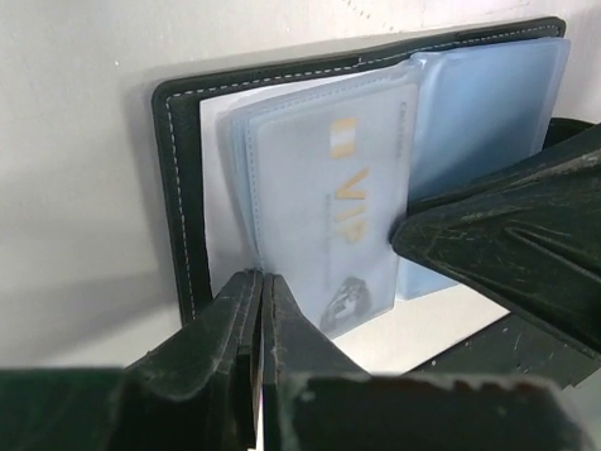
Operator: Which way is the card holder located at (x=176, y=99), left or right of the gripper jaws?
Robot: The card holder located at (x=176, y=99) is positioned to the gripper's left.
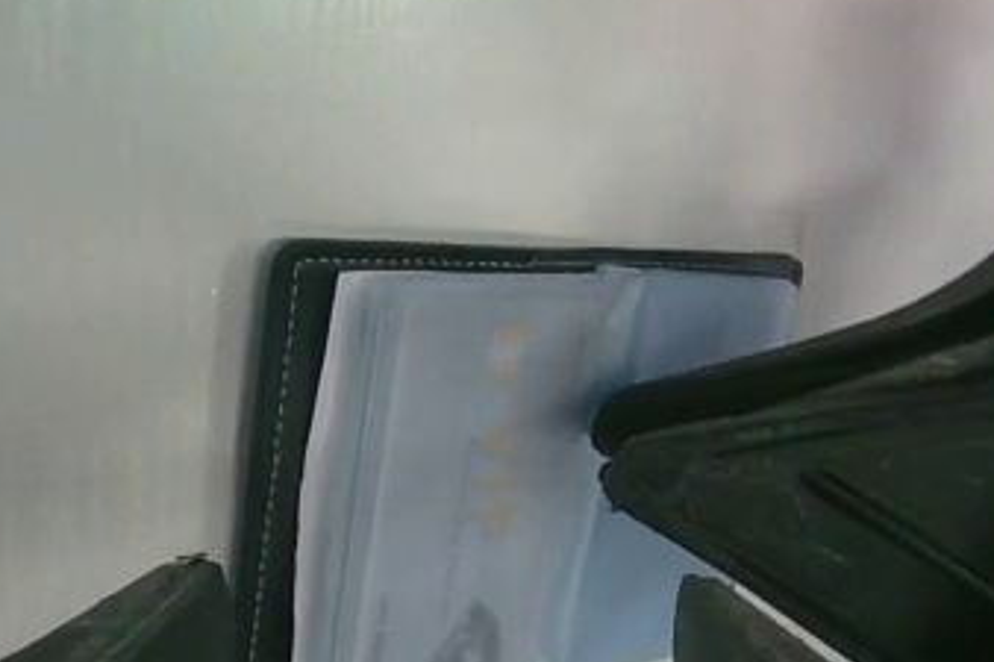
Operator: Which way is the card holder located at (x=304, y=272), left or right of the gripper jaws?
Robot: The card holder located at (x=304, y=272) is positioned to the gripper's left.
